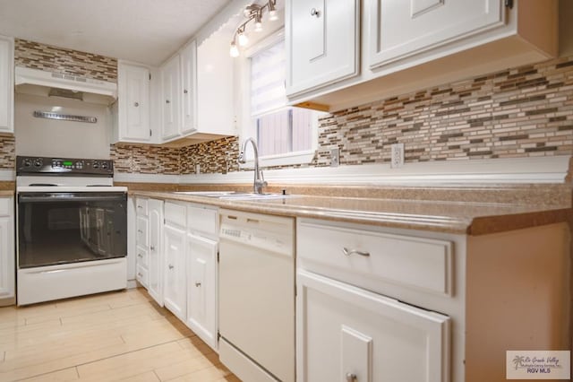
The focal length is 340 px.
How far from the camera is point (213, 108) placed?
112 inches

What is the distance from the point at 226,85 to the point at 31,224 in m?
1.89

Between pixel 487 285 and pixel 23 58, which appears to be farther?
pixel 23 58

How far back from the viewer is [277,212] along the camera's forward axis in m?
1.23

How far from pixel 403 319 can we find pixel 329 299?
0.90 ft

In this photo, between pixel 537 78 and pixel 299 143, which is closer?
pixel 537 78

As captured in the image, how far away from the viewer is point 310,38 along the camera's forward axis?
1655 mm

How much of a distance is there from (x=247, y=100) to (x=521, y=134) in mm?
2113

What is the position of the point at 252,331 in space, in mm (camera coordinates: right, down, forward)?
(-140, 585, 1408)

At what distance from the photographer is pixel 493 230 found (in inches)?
28.8

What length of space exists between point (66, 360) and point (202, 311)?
780 millimetres

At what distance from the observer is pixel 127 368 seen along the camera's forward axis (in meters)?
1.76

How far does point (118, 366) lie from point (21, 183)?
2088mm

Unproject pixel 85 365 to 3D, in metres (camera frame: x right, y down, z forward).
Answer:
(-1.06, 0.92, 1.79)

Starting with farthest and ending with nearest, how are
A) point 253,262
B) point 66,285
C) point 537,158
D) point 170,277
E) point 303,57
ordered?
point 66,285
point 170,277
point 303,57
point 253,262
point 537,158

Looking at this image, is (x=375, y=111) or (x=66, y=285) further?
(x=66, y=285)

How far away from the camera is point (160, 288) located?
96.3 inches

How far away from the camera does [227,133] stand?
115 inches

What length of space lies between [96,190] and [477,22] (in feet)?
9.53

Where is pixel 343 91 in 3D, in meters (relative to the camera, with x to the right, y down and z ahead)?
(0.27, -0.48, 1.62)

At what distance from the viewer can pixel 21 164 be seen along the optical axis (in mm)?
2891

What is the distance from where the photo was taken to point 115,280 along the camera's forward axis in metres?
2.96

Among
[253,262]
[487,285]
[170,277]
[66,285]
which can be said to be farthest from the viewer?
[66,285]
